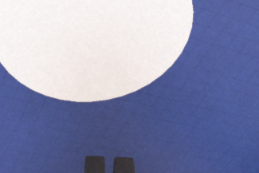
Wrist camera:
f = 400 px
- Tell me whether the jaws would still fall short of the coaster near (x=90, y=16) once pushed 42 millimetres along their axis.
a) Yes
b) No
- a
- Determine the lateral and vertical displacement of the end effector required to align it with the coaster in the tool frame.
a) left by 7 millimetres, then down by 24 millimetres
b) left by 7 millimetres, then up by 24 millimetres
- b
